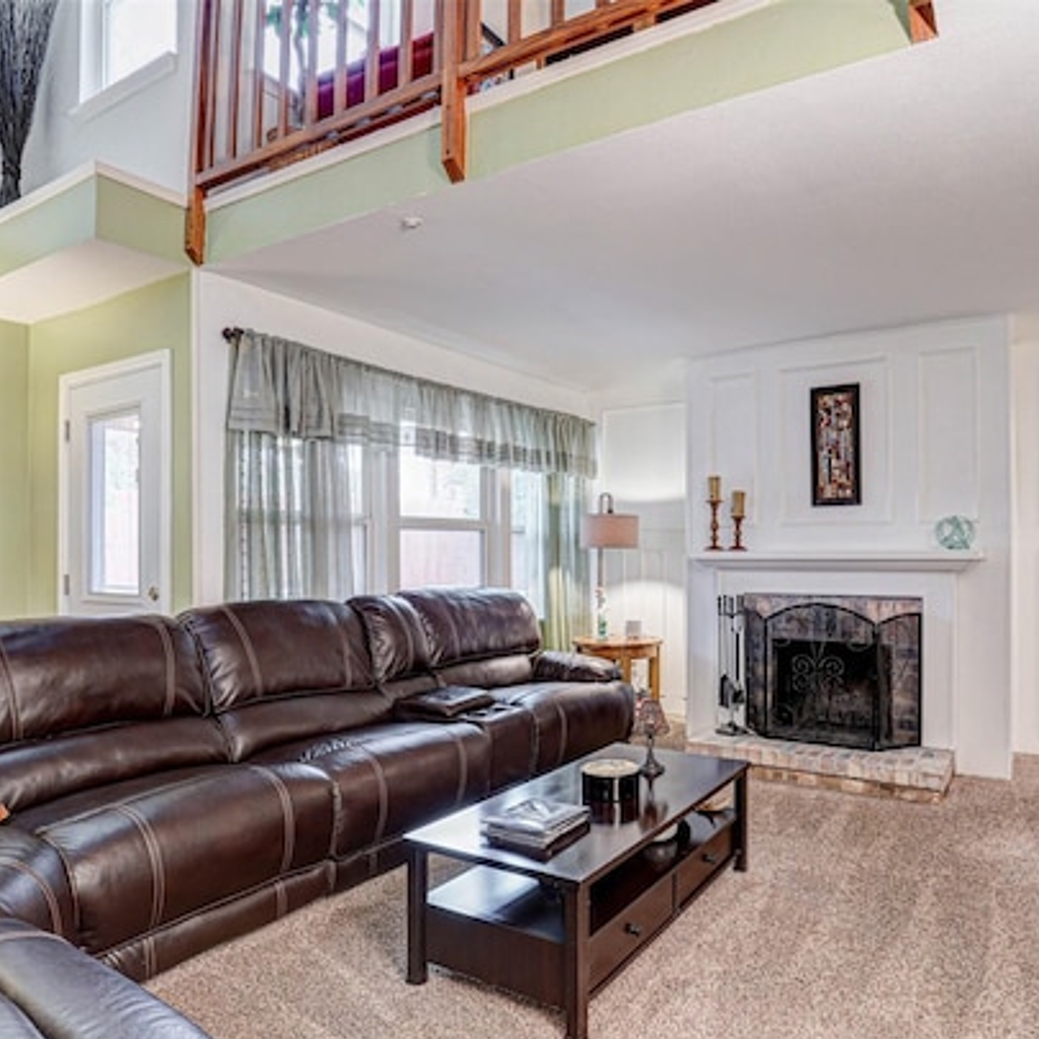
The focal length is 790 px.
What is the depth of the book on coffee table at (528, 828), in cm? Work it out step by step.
Endpoints: (487, 814), (583, 835)
Physical size: about 24.9 cm
Size in the image = sqrt((583 - 487)^2 + (835 - 814)^2) = 98 px
Depth = focal length * physical size / size in the image = 790 * 24.9 / 98 = 200.7 cm
